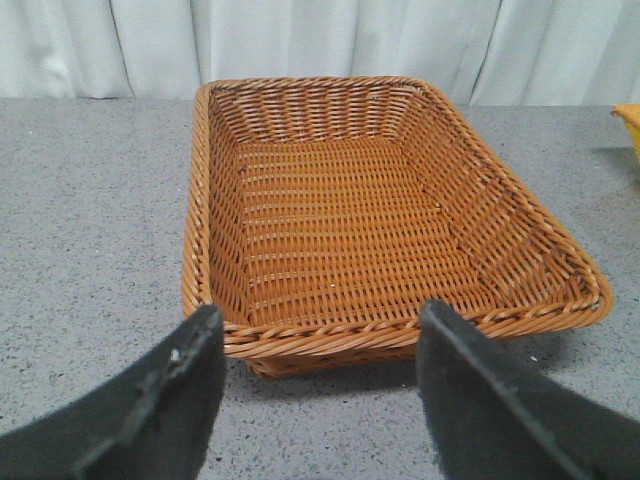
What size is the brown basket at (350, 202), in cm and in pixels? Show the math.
Real size ≈ 24.2 cm
Opposite edges: (186, 229), (557, 222)
Size in the image = sqrt((557 - 186)^2 + (229 - 222)^2) = 371 px
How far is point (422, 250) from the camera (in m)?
0.39
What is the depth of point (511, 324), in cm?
25.8
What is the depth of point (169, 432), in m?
0.08
